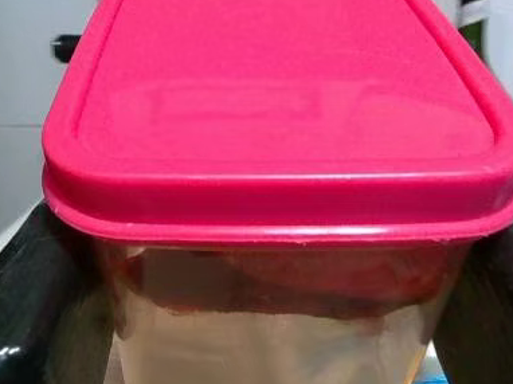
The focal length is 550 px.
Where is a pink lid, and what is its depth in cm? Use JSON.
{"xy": [273, 91], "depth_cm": 7.9}
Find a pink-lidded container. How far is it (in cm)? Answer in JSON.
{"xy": [282, 147], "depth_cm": 6.5}
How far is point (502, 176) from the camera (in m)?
0.061
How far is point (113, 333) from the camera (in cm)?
9.1
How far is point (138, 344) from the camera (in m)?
0.085
